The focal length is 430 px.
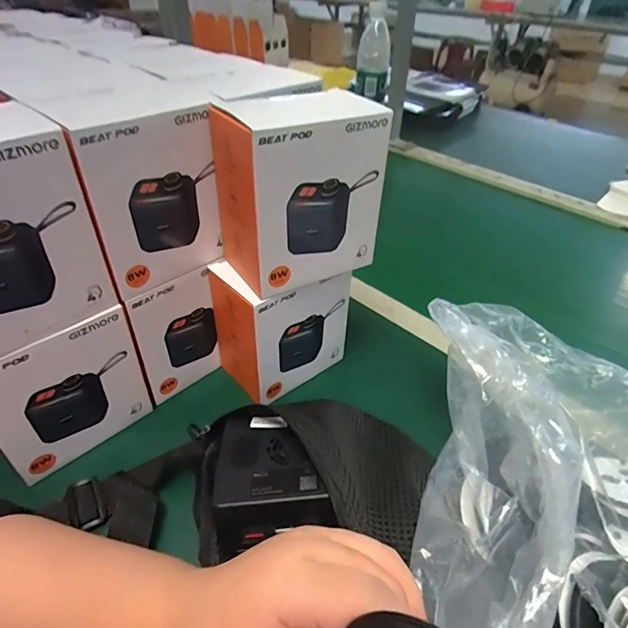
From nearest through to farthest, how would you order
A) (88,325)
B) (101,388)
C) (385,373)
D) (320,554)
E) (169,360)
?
(320,554), (88,325), (101,388), (169,360), (385,373)

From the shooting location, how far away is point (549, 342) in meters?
0.306

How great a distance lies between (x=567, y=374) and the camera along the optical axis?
11.29 inches

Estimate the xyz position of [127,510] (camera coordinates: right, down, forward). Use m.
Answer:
(-0.117, 0.123, 0.270)

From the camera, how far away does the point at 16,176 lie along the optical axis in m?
0.209

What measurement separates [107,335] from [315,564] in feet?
0.666

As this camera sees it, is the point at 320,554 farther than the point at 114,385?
No

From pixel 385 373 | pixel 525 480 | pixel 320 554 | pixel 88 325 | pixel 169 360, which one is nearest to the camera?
pixel 320 554

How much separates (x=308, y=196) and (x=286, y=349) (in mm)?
128

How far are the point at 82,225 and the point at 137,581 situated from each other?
0.614ft

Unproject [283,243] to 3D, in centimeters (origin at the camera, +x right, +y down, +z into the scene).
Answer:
(-2.0, -4.6, 27.7)

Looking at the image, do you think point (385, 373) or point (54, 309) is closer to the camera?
point (54, 309)

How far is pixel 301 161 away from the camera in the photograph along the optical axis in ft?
0.827

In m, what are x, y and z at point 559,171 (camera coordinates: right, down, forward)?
(0.622, -0.360, 1.093)

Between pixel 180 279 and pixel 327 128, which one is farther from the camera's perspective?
pixel 180 279

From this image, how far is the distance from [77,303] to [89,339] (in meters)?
0.029

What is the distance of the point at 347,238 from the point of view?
1.005 feet

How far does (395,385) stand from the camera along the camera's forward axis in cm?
42.6

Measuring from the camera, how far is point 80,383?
0.955 ft

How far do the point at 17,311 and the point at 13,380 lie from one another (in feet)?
0.152

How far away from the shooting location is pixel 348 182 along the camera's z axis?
0.915ft

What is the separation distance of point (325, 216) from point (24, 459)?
259 mm

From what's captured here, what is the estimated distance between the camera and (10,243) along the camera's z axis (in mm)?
222
